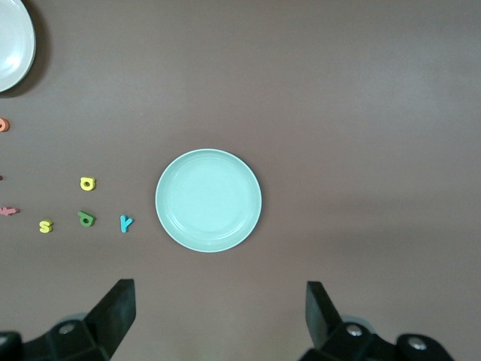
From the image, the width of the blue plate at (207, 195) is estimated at 198 millimetres.
